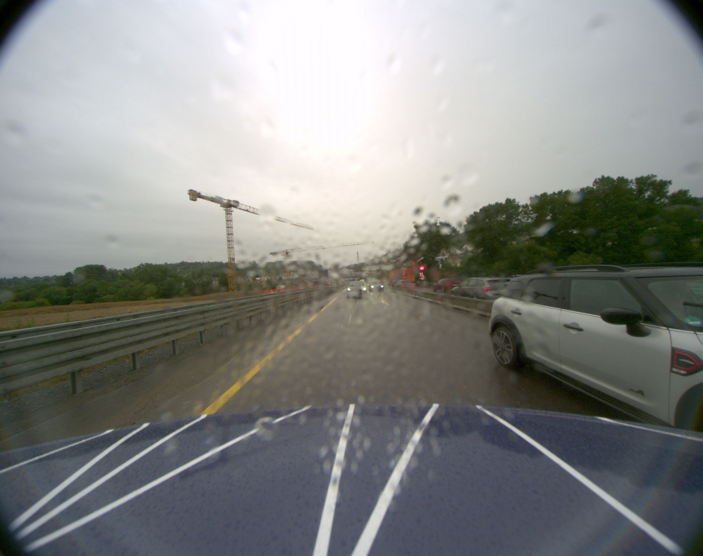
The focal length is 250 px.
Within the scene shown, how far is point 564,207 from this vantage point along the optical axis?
6492cm

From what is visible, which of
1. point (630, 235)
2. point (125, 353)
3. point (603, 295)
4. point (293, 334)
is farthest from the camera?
point (630, 235)

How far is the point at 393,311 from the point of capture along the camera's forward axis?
12.4 meters

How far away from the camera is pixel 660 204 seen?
205ft

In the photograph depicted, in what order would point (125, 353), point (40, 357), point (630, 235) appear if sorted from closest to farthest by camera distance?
point (40, 357) < point (125, 353) < point (630, 235)

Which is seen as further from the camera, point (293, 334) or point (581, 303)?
point (293, 334)

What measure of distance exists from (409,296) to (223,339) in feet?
54.9

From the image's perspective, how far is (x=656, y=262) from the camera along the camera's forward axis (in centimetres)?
5568

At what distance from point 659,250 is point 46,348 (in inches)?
3376

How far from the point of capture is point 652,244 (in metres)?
54.3

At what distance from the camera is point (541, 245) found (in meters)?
74.5

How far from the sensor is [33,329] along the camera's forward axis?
340 inches

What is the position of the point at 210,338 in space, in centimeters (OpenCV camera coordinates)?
(-473, 192, 819)

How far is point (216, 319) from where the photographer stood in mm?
7311

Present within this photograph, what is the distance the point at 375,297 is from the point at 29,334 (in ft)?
61.9

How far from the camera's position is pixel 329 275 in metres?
31.8

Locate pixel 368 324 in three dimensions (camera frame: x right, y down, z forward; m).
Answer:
(0.59, 1.60, 9.07)

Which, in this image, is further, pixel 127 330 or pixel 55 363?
pixel 127 330

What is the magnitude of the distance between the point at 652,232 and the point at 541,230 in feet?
63.2

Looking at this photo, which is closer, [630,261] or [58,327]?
[58,327]

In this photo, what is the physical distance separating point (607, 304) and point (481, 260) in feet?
282

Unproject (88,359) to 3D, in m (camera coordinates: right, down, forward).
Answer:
(-4.15, 1.23, 3.88)

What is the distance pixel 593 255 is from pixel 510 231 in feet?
68.5
